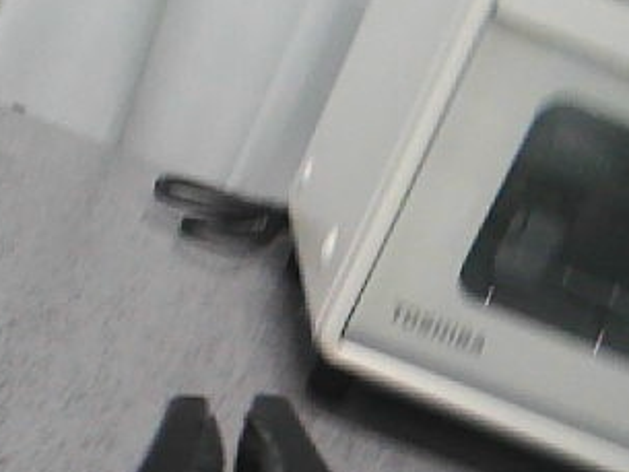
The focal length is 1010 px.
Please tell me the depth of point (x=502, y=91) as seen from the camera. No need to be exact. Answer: around 39 cm
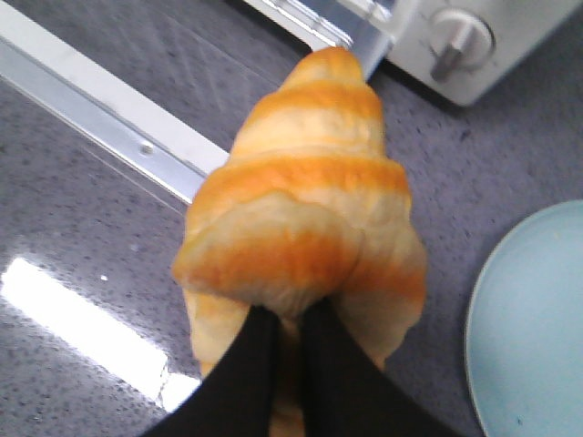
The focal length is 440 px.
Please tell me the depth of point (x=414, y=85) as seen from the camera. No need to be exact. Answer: around 34 cm
